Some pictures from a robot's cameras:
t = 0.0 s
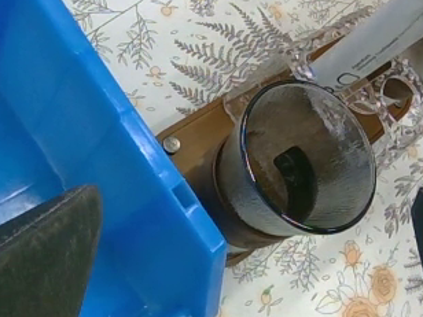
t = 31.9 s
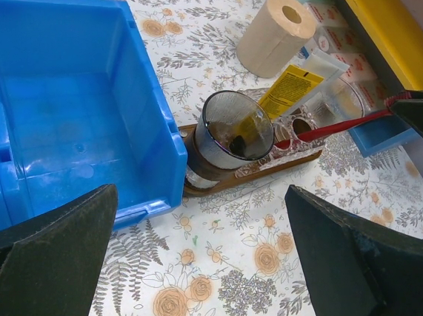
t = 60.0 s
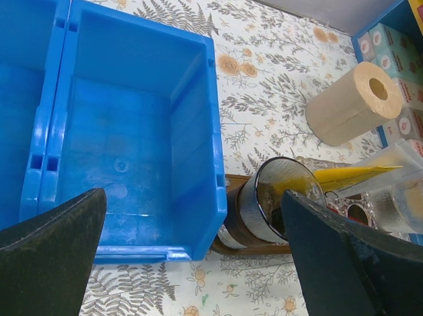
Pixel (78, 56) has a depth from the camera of 334 mm.
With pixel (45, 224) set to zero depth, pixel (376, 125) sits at 389 mm.
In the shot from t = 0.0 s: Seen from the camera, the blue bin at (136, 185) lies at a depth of 274 mm.
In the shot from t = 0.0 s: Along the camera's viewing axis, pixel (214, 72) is 429 mm out.
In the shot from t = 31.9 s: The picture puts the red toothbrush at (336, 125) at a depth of 348 mm.
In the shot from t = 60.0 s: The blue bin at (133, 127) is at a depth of 380 mm.
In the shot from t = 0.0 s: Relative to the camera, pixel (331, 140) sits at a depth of 302 mm.
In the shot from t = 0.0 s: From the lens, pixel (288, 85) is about 278 mm away.
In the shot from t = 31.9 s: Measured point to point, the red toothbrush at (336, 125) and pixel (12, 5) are 365 mm apart.
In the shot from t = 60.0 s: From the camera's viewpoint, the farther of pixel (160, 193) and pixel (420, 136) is pixel (420, 136).
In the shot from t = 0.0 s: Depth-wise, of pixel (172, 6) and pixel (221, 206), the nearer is pixel (221, 206).
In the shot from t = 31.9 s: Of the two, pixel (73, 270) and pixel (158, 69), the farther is pixel (158, 69).
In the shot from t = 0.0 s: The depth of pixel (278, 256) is 402 mm.
